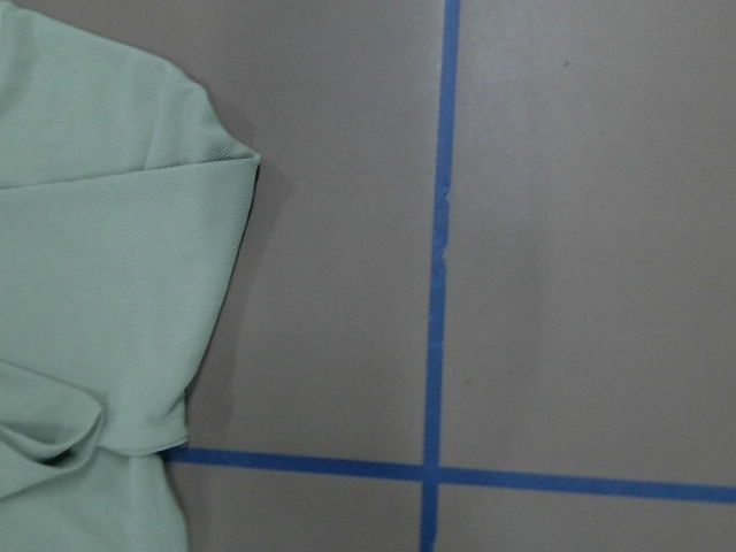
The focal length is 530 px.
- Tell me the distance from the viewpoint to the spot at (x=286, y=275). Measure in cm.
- Roughly 34.3 cm.
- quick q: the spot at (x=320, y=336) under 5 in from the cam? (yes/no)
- No.
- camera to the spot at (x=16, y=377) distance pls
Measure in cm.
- Close to 34.5 cm.
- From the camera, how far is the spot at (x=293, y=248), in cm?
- I'd say 34.5 cm.
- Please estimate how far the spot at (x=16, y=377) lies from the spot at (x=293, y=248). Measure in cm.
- Best guess: 19.9 cm.
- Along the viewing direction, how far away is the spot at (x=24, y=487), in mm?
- I'd estimate 333 mm.
